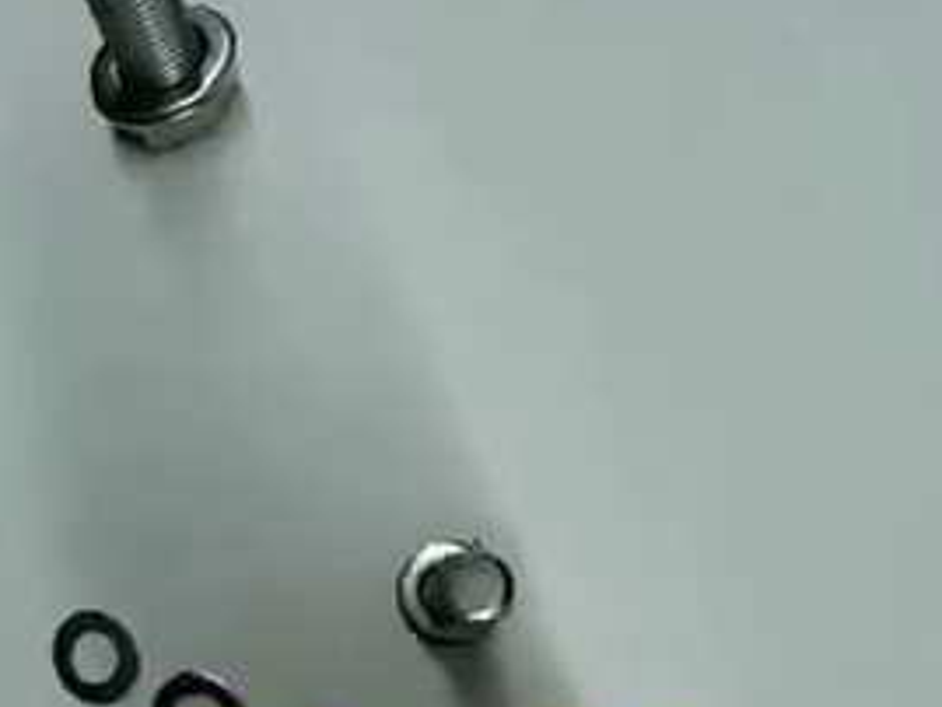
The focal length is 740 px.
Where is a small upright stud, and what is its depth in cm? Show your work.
Location: (456, 593)
Opposite edges: (397, 591), (513, 591)
Span in pixels = 513 - 397 = 116 px
Actual span ≈ 2.2 cm
Depth = focal length * actual span / span in pixels = 740 * 2.2 / 116 = 14.0 cm
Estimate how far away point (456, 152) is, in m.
0.167
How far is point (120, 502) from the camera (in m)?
0.145
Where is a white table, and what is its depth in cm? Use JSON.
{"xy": [817, 201], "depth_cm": 16.4}
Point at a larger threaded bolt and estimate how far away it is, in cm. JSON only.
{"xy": [131, 1], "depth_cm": 12.7}
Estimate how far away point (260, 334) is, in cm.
15.5
